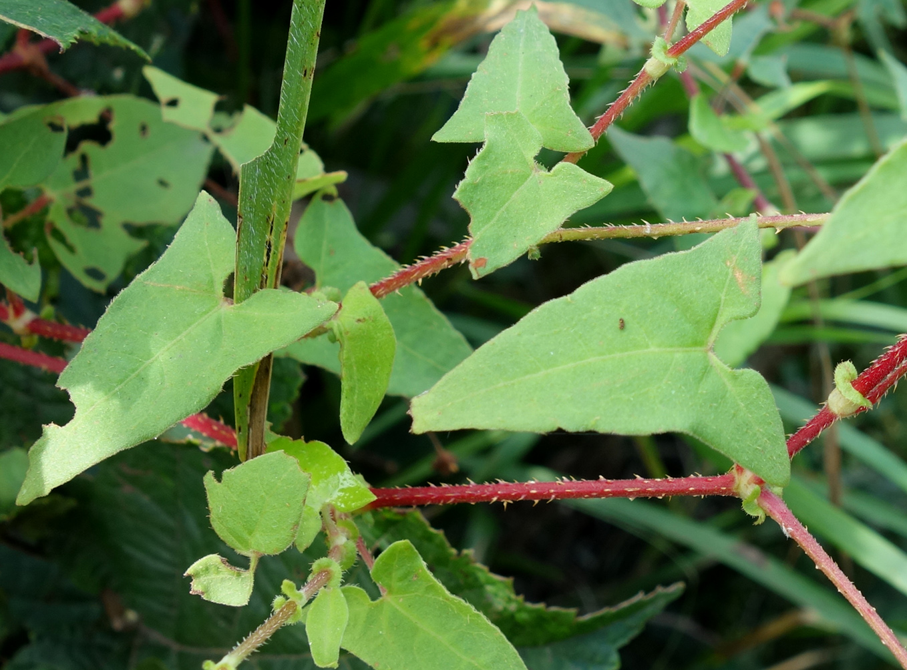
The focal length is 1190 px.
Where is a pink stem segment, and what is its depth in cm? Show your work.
Position in the image: (554, 490)
Edge pixels: (372, 492), (734, 484)
Span in the image = sqrt((734 - 372)**2 + (492 - 484)**2) = 362 px
True span ~ 4.9 cm
Depth = focal length * true span / span in the image = 1190 * 4.9 / 362 = 16.1 cm
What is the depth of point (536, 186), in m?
0.15
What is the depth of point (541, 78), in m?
0.17
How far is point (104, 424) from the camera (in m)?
0.15
